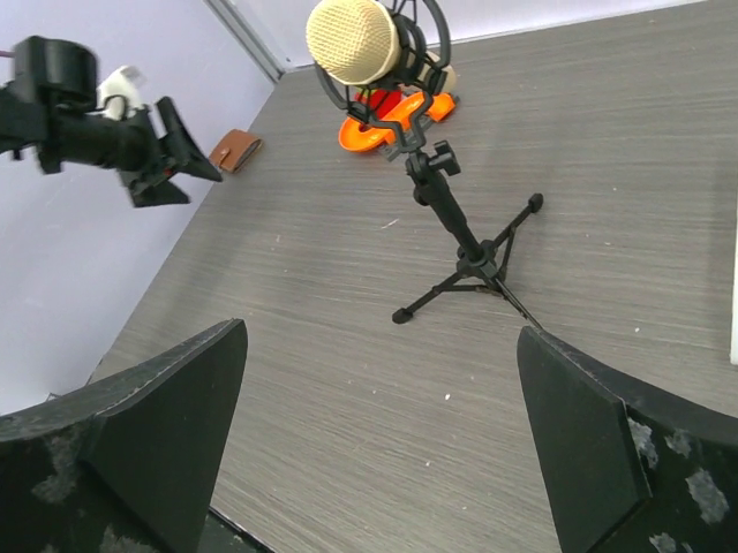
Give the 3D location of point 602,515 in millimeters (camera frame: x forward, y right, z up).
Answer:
(89, 43, -44)

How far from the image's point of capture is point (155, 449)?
0.309 feet

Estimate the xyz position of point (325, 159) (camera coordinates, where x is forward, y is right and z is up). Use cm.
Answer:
(76.0, -6.5, 17.7)

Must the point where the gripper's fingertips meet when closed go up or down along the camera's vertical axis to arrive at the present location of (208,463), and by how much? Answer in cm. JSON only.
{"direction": "down", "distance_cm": 2.8}

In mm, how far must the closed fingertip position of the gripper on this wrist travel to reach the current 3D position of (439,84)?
234

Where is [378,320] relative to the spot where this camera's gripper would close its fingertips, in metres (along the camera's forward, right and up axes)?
(0.398, 0.009, -0.031)

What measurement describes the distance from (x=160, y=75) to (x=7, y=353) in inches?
20.14

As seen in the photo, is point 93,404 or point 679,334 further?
point 679,334

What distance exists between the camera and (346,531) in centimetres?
44.5

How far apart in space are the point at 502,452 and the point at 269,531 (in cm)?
24.4

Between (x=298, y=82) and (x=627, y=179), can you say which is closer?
(x=627, y=179)

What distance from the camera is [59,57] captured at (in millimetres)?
511

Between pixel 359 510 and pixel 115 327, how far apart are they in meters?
0.619

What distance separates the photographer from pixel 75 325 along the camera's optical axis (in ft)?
2.708

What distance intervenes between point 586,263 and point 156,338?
1.969 ft

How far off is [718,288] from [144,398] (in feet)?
1.436

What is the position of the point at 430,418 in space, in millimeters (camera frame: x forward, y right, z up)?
(459, 57, -132)

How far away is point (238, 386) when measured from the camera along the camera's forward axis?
146 mm

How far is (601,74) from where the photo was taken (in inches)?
22.33

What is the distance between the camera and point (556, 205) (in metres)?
0.507

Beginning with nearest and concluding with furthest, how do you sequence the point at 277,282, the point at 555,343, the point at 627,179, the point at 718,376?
the point at 555,343 → the point at 718,376 → the point at 627,179 → the point at 277,282

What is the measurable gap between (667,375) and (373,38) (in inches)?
12.79

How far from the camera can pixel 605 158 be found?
1.657ft

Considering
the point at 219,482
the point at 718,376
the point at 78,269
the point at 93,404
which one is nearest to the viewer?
the point at 93,404

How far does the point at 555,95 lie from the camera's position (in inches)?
23.11

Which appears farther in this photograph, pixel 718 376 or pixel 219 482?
pixel 219 482

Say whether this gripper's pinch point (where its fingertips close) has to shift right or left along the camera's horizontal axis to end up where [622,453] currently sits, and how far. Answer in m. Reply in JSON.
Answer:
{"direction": "right", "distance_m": 0.040}
